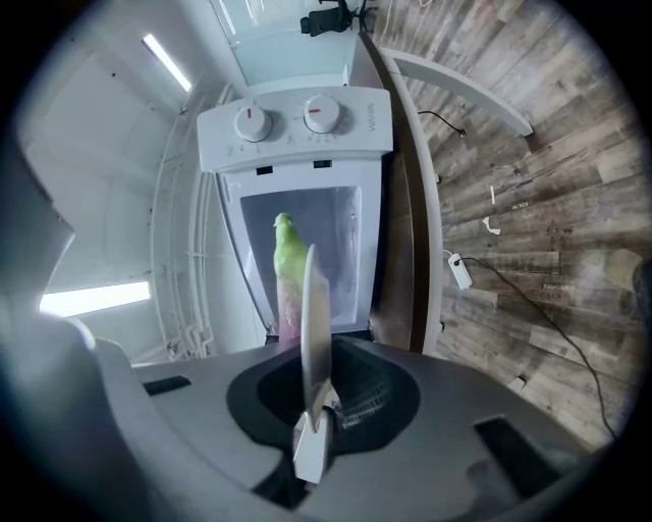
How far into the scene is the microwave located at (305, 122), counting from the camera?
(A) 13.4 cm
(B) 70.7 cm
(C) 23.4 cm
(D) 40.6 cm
(A)
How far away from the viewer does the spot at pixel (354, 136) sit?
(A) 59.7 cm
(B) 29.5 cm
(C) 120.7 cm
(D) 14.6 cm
(D)
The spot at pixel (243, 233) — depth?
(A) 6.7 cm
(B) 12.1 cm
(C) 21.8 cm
(C)
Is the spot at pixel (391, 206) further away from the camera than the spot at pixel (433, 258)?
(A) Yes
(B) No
(A)
